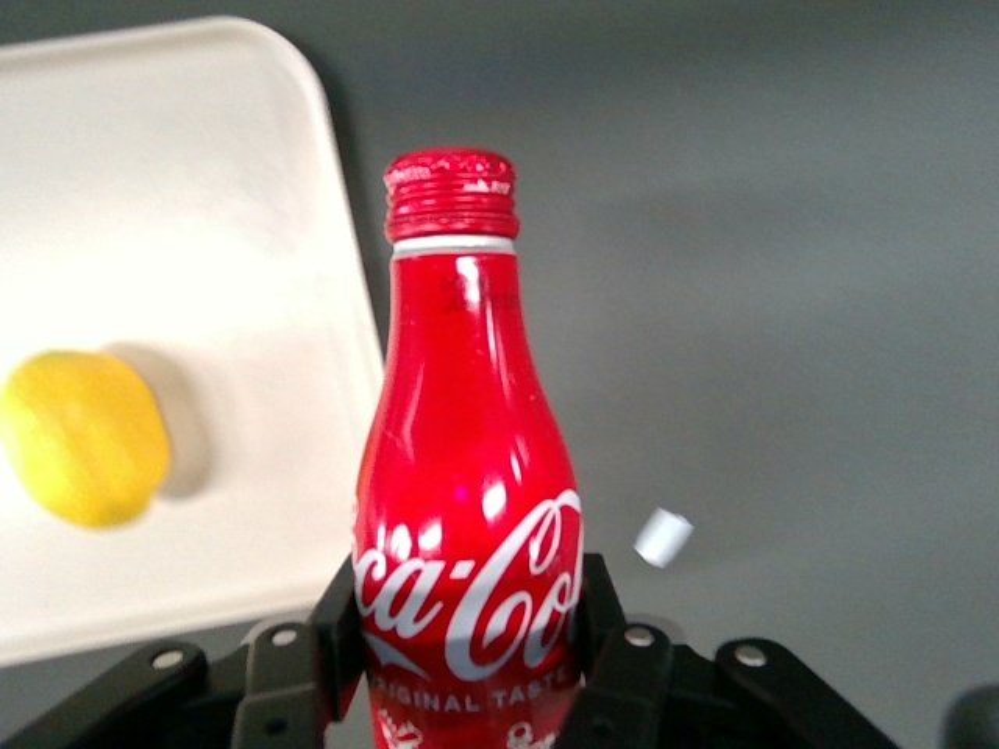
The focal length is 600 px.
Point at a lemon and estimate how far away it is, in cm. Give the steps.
Position in the image: (85, 437)
Endpoints: (85, 353), (85, 526)
Size in the image = 526 - 353 = 173 px
Physical size ≈ 7.3 cm
Distance = focal length × physical size / size in the image = 600 × 7.3 / 173 = 25.3 cm
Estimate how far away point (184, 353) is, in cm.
27.8
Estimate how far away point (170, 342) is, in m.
0.276
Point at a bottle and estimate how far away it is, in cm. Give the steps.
Position in the image: (465, 557)
Endpoints: (366, 448), (565, 448)
Size in the image = 565 - 366 = 199 px
Physical size ≈ 4.0 cm
Distance = focal length × physical size / size in the image = 600 × 4.0 / 199 = 12.1 cm
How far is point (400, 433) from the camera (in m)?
0.117
